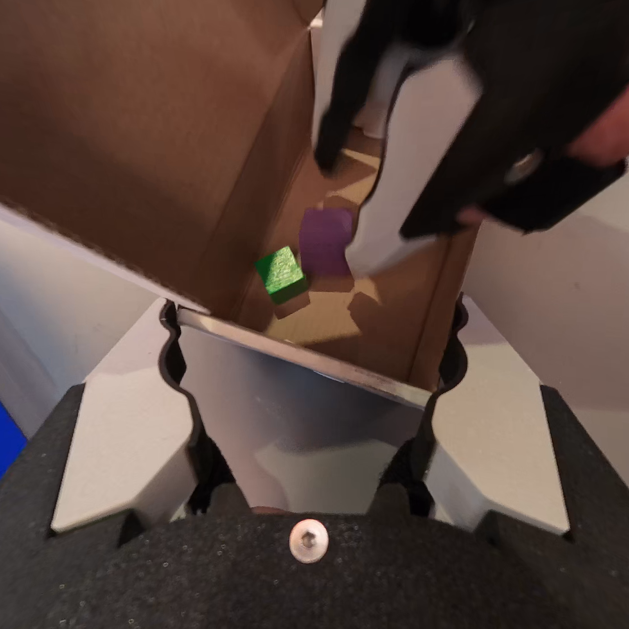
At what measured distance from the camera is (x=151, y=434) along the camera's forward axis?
7.0cm

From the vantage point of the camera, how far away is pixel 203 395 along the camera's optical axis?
0.556 ft

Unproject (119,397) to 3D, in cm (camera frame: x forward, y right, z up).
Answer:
(7.9, -4.9, -2.1)

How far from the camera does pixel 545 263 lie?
0.561 ft

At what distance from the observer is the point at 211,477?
0.16 m

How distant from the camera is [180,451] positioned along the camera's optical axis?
6.6 centimetres

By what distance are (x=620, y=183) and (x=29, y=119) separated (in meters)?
0.26

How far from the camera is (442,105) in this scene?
7.0 centimetres

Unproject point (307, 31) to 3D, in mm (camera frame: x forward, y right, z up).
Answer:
(155, -4, 136)

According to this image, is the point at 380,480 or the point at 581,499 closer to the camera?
the point at 581,499

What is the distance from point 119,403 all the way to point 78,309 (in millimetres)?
147

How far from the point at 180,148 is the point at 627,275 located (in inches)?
8.71

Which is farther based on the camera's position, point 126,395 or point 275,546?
point 126,395

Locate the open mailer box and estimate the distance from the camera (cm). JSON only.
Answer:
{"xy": [304, 356], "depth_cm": 11.5}

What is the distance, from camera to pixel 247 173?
143 mm

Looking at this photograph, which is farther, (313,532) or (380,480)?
(380,480)

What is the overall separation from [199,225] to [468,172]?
0.10 meters

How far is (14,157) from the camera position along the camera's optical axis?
81 mm
